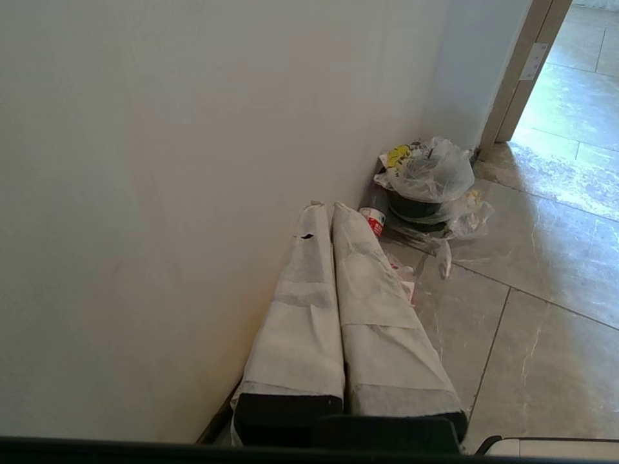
| depth to the spot at (343, 195) | 33.7 inches |
| the spot at (265, 22) depth from viewpoint | 16.0 inches |
| depth at the spot at (407, 138) | 45.4 inches |
| the spot at (407, 138) → the spot at (265, 22) length | 31.9 inches |
| the spot at (349, 87) depth value | 26.0 inches |
| camera depth of the spot at (456, 142) | 47.7 inches |
| the spot at (482, 405) camera distance | 29.9 inches |
